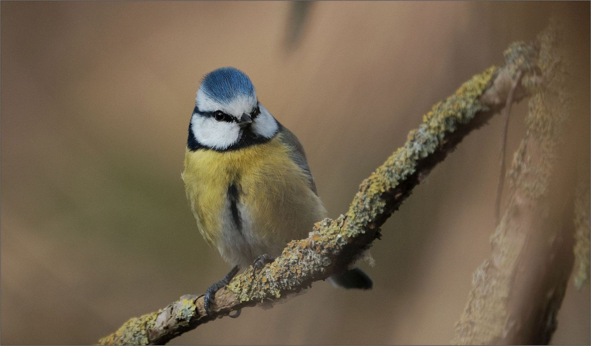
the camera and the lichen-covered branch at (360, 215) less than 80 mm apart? No
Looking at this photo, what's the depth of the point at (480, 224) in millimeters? 220
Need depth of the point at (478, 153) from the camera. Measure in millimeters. 228
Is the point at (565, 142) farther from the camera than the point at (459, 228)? No
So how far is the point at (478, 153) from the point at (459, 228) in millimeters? 40
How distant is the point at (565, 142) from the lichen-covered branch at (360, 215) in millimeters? 82
